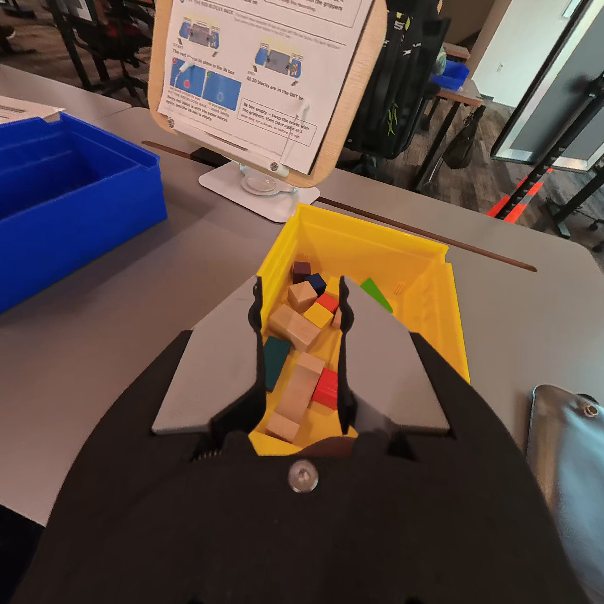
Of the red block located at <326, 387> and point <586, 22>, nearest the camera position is the red block located at <326, 387>.
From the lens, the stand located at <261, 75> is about 356 mm away.
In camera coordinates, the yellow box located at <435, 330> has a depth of 290 mm.
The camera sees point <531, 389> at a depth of 343 mm.
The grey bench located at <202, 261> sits 398 mm from the camera.
